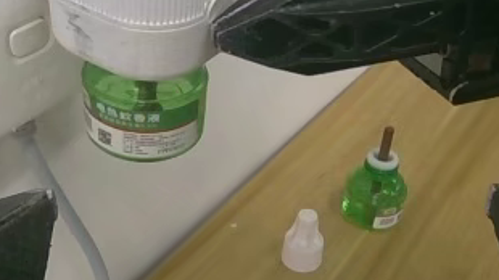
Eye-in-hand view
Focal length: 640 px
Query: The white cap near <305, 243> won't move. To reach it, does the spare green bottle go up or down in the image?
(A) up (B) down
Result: B
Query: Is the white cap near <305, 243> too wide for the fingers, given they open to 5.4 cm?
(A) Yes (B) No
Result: B
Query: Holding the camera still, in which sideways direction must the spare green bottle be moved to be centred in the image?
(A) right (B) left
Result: B
